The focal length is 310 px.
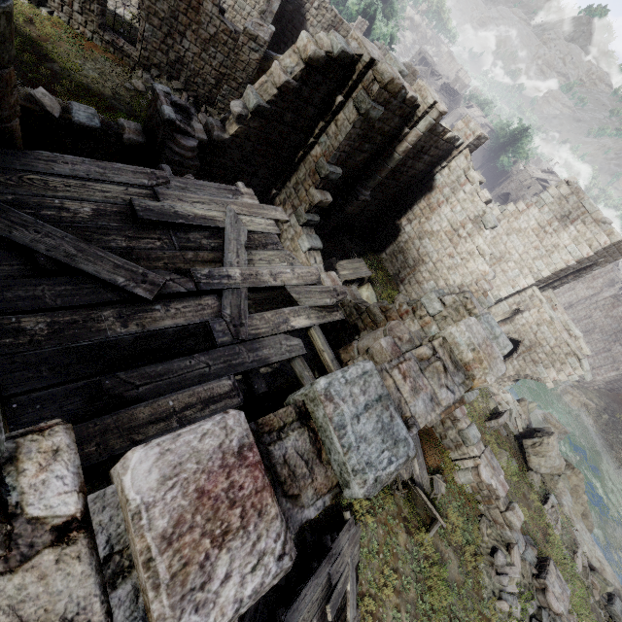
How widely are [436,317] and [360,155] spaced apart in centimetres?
874

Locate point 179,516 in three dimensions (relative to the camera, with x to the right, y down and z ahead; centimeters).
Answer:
(-54, 85, 128)

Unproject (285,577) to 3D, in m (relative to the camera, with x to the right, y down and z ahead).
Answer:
(-0.63, 6.51, 7.59)

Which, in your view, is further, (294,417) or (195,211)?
(195,211)

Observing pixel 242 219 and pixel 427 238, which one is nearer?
pixel 242 219

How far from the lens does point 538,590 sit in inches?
471

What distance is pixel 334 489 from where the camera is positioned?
6.36 feet

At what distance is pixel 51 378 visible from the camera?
2818 mm

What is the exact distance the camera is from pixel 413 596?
9711mm

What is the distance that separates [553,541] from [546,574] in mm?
3571

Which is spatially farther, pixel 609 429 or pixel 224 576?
pixel 609 429

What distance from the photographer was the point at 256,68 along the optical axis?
1623cm

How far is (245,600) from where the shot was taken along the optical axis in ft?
4.22

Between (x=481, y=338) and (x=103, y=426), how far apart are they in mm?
4120

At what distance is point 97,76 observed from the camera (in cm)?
1459

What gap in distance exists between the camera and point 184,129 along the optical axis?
9125 mm

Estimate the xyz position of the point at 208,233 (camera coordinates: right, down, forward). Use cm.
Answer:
(-162, -122, 490)

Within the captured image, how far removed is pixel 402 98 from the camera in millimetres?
12047

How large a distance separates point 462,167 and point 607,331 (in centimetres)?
3608

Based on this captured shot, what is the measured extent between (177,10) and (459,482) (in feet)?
82.8

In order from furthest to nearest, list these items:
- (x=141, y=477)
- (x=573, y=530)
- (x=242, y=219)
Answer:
(x=573, y=530) → (x=242, y=219) → (x=141, y=477)

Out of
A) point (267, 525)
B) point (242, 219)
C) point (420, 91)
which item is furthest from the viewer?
point (420, 91)

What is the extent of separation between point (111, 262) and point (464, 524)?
15309 millimetres
